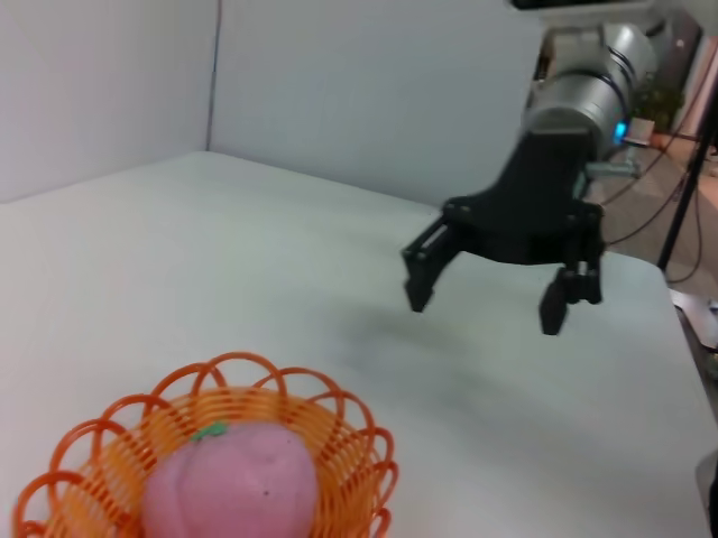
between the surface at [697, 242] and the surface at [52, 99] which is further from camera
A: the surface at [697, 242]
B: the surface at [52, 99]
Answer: A
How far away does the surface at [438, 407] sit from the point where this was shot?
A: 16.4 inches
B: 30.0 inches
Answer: A
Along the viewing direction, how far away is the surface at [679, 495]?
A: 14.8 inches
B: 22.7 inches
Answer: A
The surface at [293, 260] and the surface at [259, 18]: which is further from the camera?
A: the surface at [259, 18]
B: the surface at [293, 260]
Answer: A
